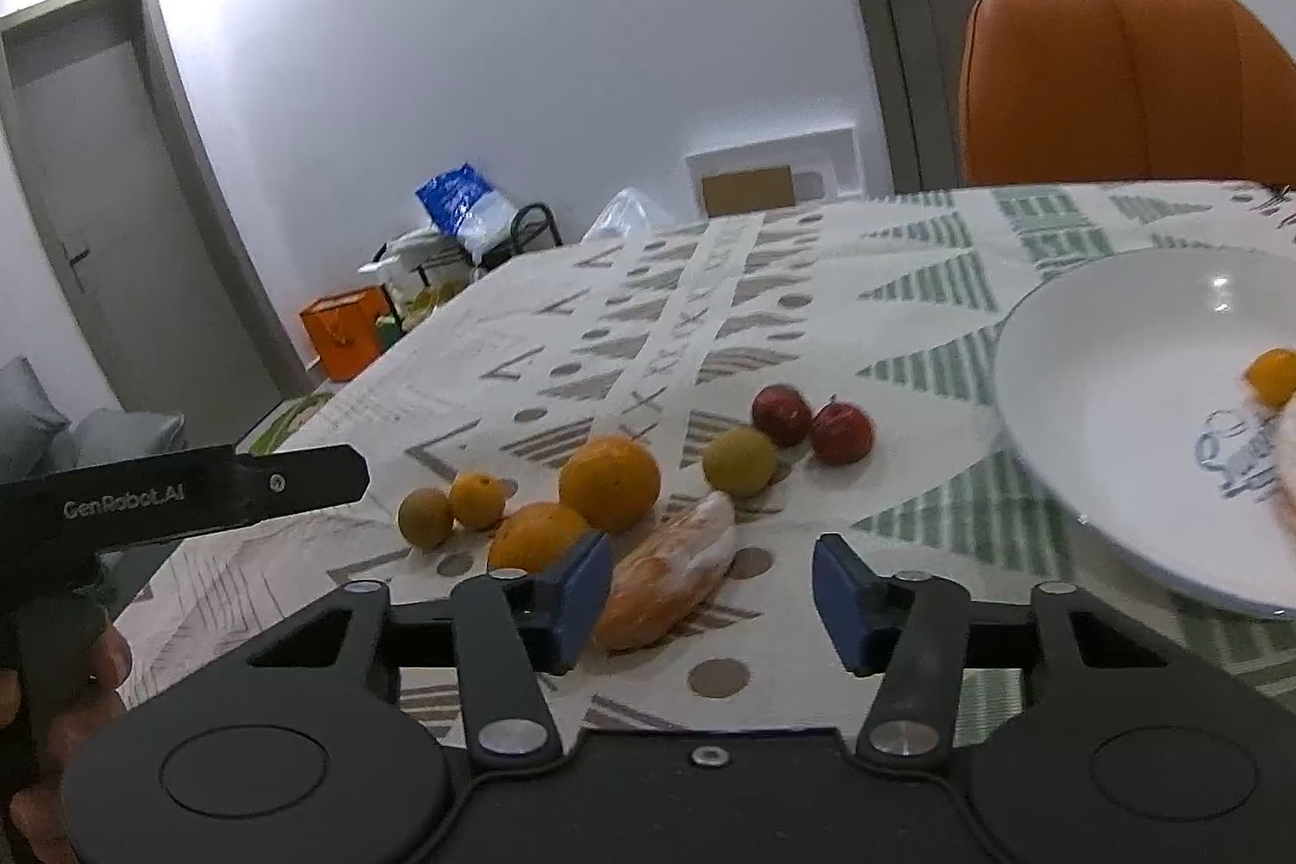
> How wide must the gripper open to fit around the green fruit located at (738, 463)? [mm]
27
